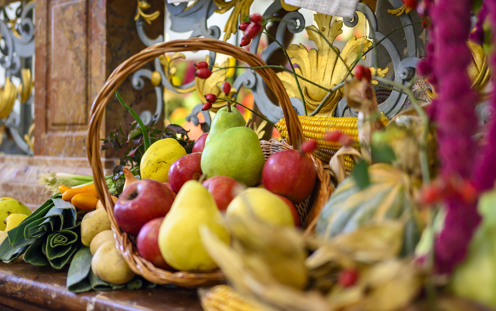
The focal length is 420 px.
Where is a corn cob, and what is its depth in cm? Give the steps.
Position in the image: (323, 129)
Edge pixels: (276, 127), (384, 124)
Apparent size = sqrt((384 - 276)**2 + (127 - 124)**2) = 108 px
Physical size ~ 17.4 cm
Distance from the camera = focal length * physical size / apparent size = 420 * 17.4 / 108 = 67.7 cm
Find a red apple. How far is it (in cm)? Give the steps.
Position in the image: (142, 204)
Edge pixels: (117, 222), (167, 187)
Apparent size = sqrt((167 - 117)**2 + (222 - 187)**2) = 61 px
Physical size ~ 8.2 cm
Distance from the camera = focal length * physical size / apparent size = 420 * 8.2 / 61 = 56.5 cm
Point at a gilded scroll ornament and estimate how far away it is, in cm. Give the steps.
Position in the image: (324, 64)
Edge pixels: (307, 108), (341, 21)
Apparent size = sqrt((341 - 307)**2 + (108 - 21)**2) = 93 px
Physical size ~ 21.3 cm
Distance from the camera = focal length * physical size / apparent size = 420 * 21.3 / 93 = 96.2 cm
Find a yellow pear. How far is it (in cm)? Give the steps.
Position in the image: (188, 229)
Edge pixels: (183, 270), (199, 182)
Apparent size = sqrt((199 - 183)**2 + (270 - 182)**2) = 89 px
Physical size ~ 10.1 cm
Distance from the camera = focal length * physical size / apparent size = 420 * 10.1 / 89 = 47.7 cm
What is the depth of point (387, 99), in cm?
91.4
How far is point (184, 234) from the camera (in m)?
0.472
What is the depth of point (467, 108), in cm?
33.7
